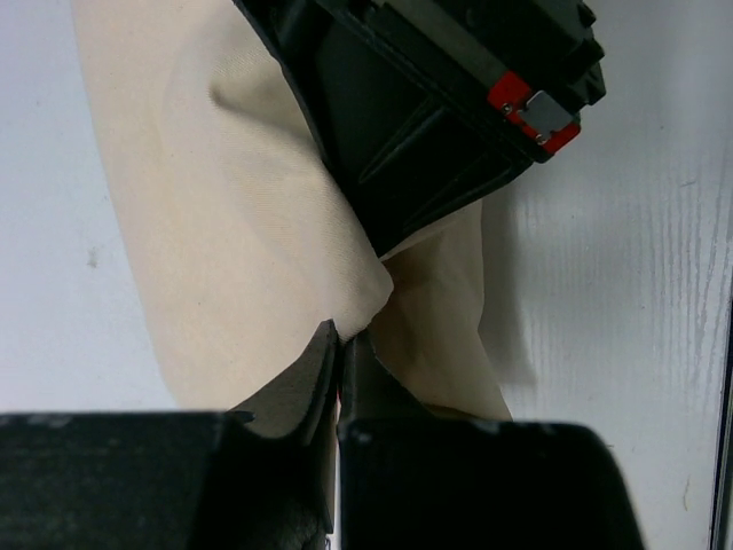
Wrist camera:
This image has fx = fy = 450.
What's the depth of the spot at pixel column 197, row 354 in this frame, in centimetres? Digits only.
26.7
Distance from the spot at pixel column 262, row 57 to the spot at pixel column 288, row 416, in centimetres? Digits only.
15.5
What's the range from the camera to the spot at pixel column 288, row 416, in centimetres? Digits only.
7.3
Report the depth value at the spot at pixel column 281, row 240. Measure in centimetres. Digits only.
18.5
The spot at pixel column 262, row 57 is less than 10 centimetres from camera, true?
No.
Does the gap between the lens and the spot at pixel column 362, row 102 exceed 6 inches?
No.
